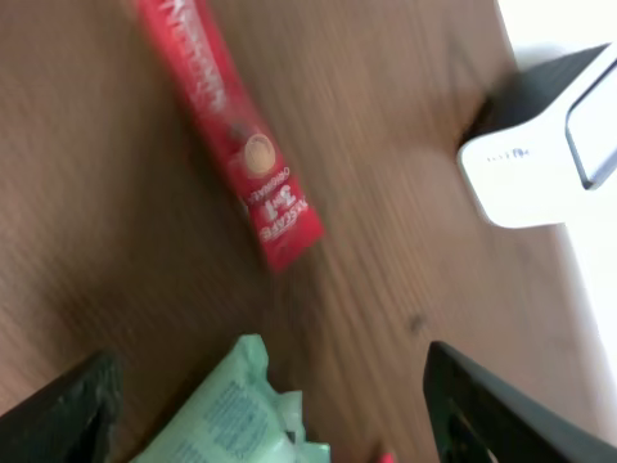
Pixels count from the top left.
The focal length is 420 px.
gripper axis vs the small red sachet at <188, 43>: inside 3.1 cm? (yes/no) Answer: no
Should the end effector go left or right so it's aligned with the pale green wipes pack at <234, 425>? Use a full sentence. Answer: Compared with the jaws, the pale green wipes pack at <234, 425> is off to the left.
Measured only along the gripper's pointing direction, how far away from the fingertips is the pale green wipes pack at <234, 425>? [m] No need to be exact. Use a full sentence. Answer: Looking down the gripper's axis, the fingertips are behind the pale green wipes pack at <234, 425> by 0.04 m.
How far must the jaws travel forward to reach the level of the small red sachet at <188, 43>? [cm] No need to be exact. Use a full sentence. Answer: The approach depth from the fingertips to the small red sachet at <188, 43> is about 11 cm.
